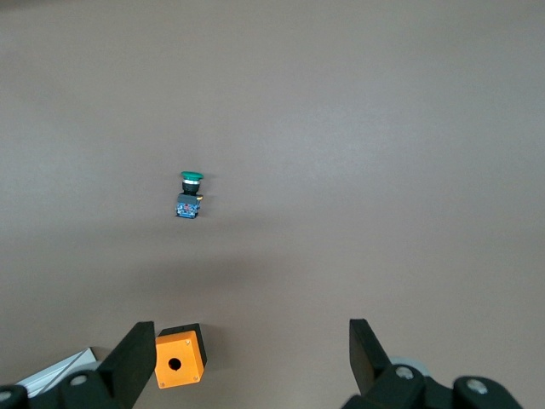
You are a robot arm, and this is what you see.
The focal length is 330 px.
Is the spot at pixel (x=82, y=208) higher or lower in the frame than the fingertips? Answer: higher
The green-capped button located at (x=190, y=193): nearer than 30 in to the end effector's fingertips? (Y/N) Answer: Y
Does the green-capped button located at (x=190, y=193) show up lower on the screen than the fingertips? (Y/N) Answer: N
